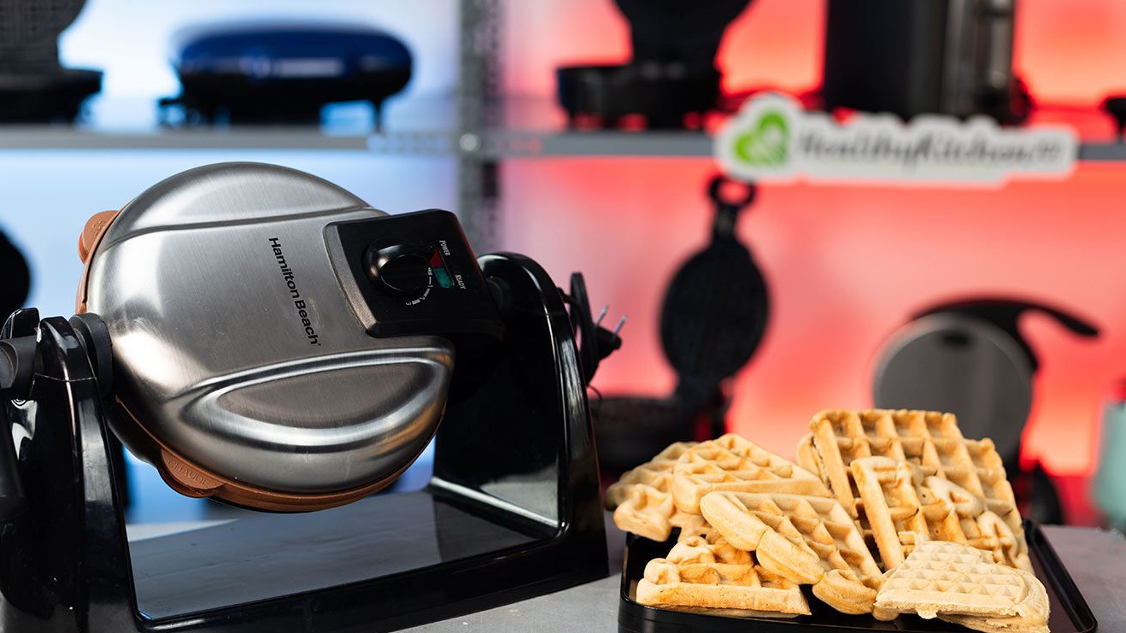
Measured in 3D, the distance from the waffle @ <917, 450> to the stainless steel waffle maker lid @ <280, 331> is forty-one centimetres.
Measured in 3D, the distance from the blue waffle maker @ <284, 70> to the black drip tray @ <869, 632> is one hundred twenty-three centimetres.
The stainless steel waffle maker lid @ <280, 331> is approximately twenty-two centimetres in width.
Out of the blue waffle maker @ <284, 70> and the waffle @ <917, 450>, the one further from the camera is the blue waffle maker.
